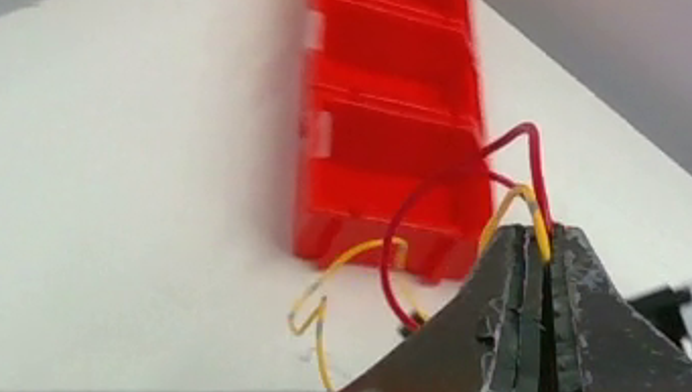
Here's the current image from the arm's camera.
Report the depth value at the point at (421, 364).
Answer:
3.5in
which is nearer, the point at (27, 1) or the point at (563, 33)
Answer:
the point at (27, 1)
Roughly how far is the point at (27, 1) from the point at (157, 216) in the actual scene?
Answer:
9.0in
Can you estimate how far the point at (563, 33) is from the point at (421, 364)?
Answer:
38.2in
